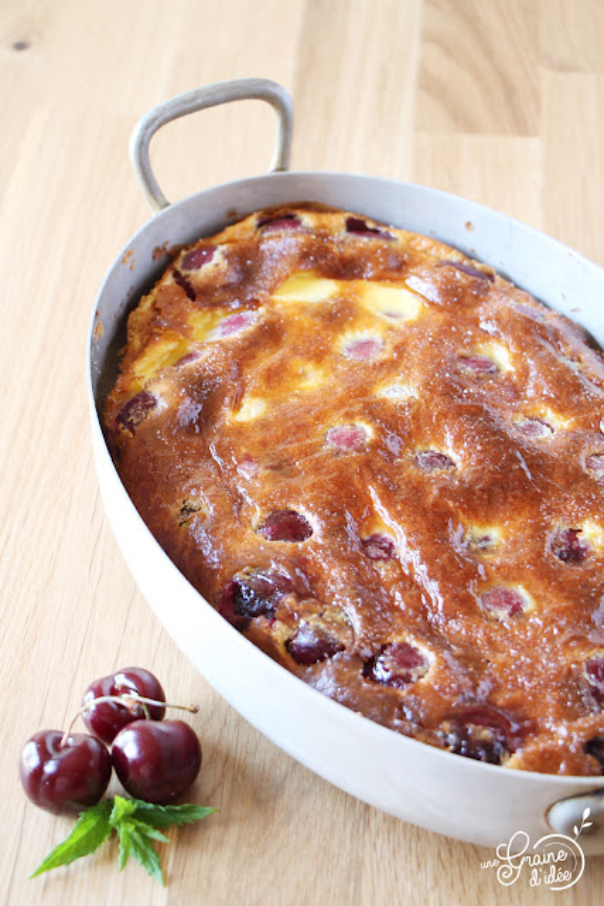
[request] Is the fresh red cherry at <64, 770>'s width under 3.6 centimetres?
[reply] yes
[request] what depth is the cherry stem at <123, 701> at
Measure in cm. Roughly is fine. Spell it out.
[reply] forty-five centimetres
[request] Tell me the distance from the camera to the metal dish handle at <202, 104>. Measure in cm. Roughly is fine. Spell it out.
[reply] fifty-three centimetres
